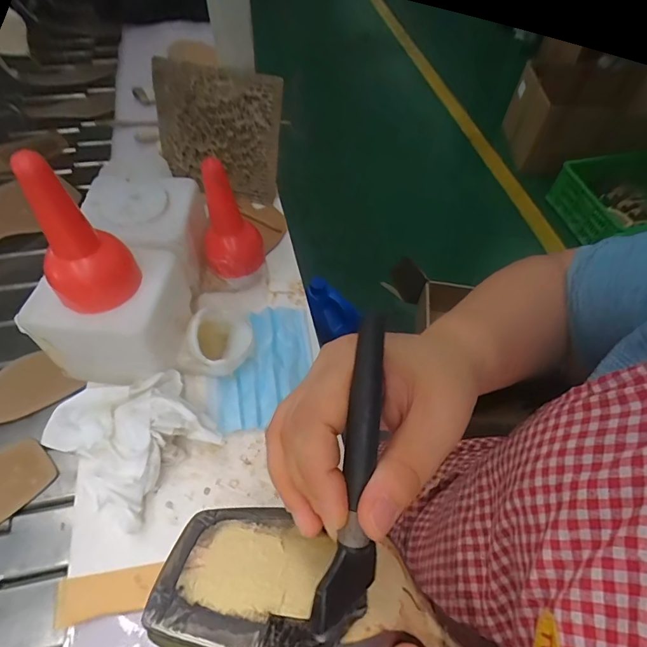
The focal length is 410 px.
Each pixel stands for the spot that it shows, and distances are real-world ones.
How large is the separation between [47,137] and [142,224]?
0.405 meters

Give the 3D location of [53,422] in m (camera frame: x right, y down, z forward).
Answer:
(-0.257, 0.095, 0.394)

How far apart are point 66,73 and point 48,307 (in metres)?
0.770

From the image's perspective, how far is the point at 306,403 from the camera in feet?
0.568

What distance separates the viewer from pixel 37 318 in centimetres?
36.6

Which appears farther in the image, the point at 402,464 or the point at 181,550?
the point at 181,550

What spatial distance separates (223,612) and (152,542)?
0.756ft

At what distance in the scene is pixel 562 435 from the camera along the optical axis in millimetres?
241

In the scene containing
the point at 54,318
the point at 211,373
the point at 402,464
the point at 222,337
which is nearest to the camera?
the point at 402,464

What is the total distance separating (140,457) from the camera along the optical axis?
369mm

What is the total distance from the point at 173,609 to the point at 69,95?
0.999m

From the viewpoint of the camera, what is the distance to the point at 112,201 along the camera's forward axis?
44.3cm

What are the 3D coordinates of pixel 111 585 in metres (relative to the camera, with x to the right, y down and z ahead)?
(-0.176, 0.218, 0.345)

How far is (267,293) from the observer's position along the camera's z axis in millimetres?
528

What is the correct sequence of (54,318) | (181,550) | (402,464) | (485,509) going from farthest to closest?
(54,318) → (485,509) → (181,550) → (402,464)

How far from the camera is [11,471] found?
0.440 metres

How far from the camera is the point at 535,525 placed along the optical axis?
23.3 cm

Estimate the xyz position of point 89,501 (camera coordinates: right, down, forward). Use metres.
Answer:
(-0.215, 0.163, 0.381)

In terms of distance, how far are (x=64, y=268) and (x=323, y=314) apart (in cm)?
77.9

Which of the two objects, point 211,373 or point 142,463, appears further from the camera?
point 211,373

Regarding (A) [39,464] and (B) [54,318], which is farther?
(A) [39,464]

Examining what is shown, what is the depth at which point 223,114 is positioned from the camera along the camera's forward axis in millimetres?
546

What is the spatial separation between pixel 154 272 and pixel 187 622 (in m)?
0.310
